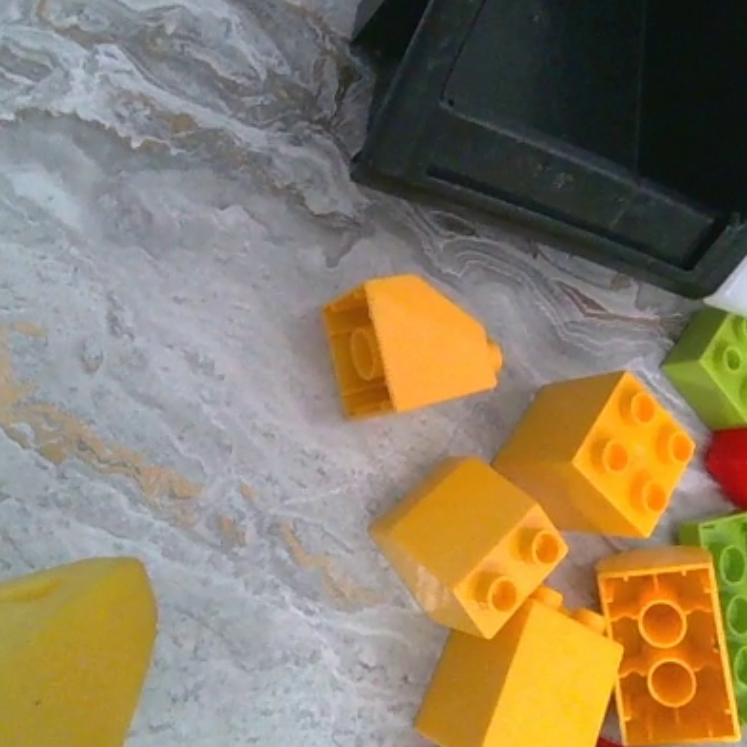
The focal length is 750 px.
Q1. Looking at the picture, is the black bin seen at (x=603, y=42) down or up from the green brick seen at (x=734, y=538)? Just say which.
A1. up

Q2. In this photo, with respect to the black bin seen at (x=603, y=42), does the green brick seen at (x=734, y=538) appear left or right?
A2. right

